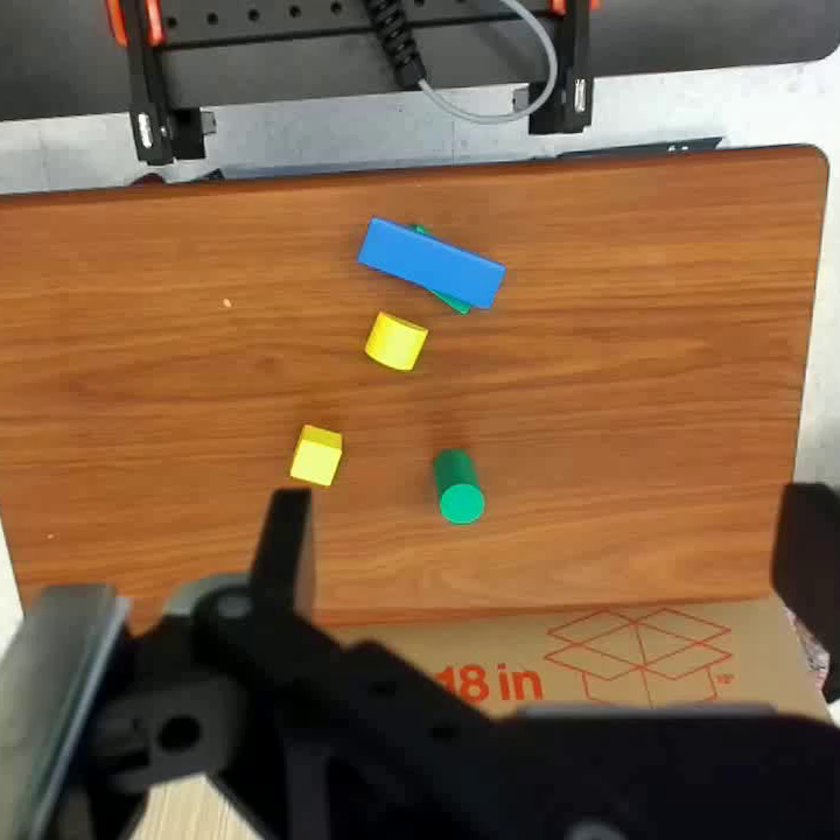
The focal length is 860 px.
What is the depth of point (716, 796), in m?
0.085
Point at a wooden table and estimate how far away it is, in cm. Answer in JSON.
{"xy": [614, 385], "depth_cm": 60.2}
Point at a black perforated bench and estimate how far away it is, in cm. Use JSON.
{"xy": [32, 71], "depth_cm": 55.7}
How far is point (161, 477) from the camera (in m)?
0.624
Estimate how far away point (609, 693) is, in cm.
63.0
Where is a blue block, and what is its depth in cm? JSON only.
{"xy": [431, 263], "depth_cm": 52.1}
